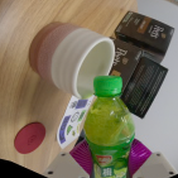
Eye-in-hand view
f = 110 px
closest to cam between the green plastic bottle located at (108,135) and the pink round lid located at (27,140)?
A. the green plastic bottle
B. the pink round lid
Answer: A
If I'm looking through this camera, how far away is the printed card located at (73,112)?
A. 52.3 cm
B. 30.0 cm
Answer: B
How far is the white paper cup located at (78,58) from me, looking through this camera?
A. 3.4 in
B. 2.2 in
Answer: A
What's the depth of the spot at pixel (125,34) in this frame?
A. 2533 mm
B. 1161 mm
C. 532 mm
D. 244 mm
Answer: D
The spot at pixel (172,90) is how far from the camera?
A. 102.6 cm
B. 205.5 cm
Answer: A
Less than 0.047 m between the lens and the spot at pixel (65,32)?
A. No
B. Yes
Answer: A
